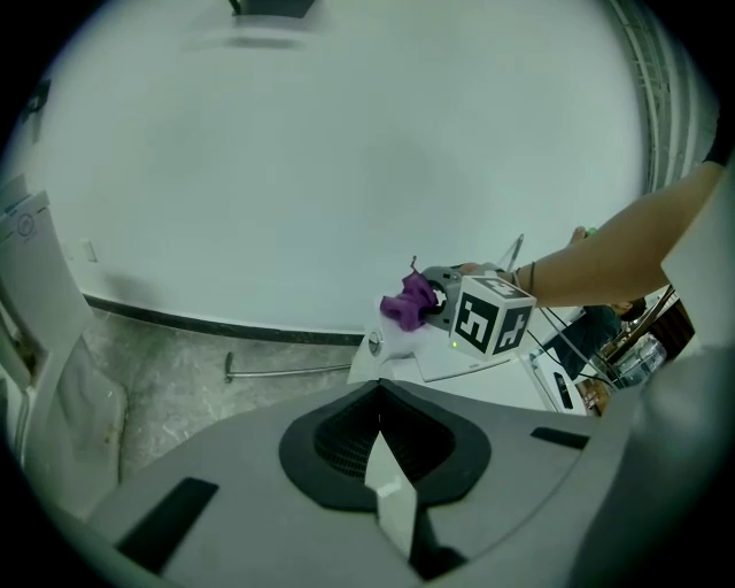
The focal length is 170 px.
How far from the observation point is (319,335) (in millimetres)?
722

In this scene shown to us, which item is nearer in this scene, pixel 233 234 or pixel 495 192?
pixel 233 234

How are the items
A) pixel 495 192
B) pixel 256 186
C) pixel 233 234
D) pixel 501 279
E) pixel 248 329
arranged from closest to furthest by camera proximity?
1. pixel 501 279
2. pixel 256 186
3. pixel 233 234
4. pixel 495 192
5. pixel 248 329

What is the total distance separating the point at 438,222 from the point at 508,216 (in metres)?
0.313

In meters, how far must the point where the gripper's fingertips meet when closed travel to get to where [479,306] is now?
0.120

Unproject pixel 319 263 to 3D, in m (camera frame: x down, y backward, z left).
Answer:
(-0.092, -0.504, 0.156)

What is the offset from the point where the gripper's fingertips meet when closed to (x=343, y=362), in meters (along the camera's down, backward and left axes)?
(0.266, -0.669, 0.140)

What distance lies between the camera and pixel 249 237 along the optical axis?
402 millimetres

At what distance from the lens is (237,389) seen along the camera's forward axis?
508mm

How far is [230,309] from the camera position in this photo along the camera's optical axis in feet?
1.752

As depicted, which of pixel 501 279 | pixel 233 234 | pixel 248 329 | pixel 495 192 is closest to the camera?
pixel 501 279

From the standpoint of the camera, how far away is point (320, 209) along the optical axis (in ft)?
1.330

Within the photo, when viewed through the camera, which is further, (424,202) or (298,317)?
(298,317)

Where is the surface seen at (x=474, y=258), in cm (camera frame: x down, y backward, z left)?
(-13.9, -61.9, -40.3)

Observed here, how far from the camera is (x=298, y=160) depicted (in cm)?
31.8

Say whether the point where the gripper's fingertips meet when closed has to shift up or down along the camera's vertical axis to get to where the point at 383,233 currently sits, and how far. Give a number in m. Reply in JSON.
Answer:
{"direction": "up", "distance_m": 0.229}

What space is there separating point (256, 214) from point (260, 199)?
4.0cm

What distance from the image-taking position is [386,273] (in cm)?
58.0

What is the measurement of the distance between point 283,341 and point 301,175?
2.149 ft

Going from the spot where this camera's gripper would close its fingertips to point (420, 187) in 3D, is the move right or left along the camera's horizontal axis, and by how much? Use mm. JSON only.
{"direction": "right", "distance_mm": 122}

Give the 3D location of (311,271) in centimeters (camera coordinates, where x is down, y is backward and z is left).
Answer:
(-7.0, -51.6, 18.6)

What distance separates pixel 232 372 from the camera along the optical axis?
548mm

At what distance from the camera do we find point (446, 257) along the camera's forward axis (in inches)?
23.07

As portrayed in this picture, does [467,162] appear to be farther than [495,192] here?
No

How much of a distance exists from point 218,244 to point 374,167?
1.538ft

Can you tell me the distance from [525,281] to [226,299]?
781 millimetres

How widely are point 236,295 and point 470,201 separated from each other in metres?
0.825
